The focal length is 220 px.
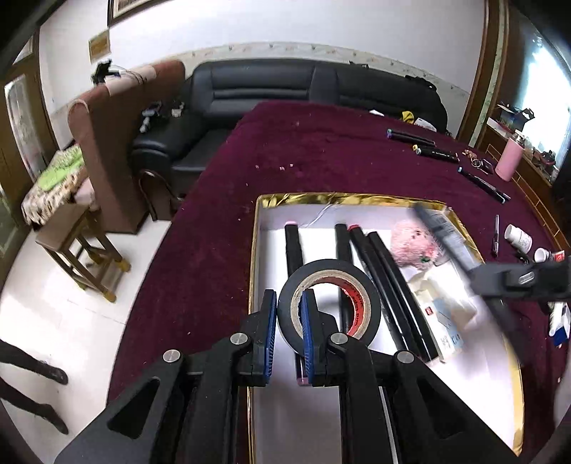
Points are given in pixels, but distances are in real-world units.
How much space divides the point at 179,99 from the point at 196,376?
1.622 meters

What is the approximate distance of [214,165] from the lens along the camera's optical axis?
0.954ft

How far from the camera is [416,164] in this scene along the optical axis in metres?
0.346

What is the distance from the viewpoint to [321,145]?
34.9 cm

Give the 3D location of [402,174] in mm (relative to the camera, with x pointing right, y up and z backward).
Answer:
(191, 110, -311)

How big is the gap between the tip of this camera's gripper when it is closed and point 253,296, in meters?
0.024

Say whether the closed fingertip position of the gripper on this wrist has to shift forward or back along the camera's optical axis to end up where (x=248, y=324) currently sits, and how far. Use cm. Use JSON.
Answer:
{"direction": "back", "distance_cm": 4.2}

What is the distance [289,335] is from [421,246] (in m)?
0.157

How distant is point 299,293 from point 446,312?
15.6 centimetres

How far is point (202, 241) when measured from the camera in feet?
0.664

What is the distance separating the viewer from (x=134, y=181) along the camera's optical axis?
3.211 ft

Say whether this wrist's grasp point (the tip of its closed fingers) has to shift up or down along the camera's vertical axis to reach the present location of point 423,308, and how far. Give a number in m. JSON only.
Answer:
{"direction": "down", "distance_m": 0.025}

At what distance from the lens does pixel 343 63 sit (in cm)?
106.3

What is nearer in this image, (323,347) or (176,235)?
(323,347)

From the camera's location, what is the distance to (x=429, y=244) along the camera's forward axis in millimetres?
184

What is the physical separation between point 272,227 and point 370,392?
182 millimetres

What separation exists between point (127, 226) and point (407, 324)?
4.575 ft

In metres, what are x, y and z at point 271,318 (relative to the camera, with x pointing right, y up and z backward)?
(-0.007, -0.034, -0.094)

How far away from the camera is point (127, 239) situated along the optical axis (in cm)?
112.0

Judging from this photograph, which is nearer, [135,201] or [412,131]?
[412,131]

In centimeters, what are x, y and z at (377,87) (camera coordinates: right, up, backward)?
(58.7, 99.7, -106.4)

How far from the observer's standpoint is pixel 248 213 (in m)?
0.230

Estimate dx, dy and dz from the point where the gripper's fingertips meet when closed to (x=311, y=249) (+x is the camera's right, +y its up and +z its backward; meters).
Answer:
(0.023, 0.028, -0.071)

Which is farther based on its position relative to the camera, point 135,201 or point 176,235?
point 135,201

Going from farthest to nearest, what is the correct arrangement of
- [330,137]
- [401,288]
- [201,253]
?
[330,137], [201,253], [401,288]

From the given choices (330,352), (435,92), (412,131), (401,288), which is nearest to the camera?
(330,352)

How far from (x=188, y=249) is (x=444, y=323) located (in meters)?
0.254
